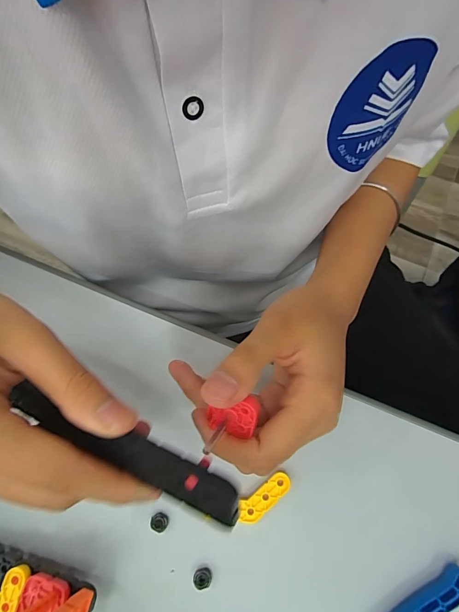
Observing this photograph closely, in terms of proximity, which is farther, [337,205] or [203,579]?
[337,205]

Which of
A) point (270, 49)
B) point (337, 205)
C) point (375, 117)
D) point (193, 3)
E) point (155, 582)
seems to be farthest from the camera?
point (337, 205)

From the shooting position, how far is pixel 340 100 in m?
0.184

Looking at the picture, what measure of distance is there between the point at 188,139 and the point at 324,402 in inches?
6.03

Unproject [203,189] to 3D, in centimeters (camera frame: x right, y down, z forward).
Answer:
(-1.6, -7.0, 21.3)

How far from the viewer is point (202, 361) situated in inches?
10.29

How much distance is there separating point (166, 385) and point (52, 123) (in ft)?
0.567

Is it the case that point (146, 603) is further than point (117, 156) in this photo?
Yes

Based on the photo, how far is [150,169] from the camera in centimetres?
18.7

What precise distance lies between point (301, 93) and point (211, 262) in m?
0.139

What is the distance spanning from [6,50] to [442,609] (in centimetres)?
34.7

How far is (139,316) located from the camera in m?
0.275

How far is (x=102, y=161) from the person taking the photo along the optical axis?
0.590 feet

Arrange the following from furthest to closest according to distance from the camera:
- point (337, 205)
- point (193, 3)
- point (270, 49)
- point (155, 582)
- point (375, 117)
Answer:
point (337, 205) > point (155, 582) > point (375, 117) > point (270, 49) > point (193, 3)

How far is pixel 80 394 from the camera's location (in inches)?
6.00

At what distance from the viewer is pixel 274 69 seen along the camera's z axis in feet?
0.560

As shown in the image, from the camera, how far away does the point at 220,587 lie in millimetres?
216

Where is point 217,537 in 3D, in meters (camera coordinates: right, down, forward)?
(-0.007, 0.146, 0.225)

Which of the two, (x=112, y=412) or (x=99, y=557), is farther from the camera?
(x=99, y=557)

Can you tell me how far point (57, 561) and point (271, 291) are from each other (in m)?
0.265

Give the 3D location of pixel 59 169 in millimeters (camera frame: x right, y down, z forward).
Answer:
(-87, -70, 183)

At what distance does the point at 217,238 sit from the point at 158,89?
0.108 meters

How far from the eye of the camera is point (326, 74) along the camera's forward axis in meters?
0.176
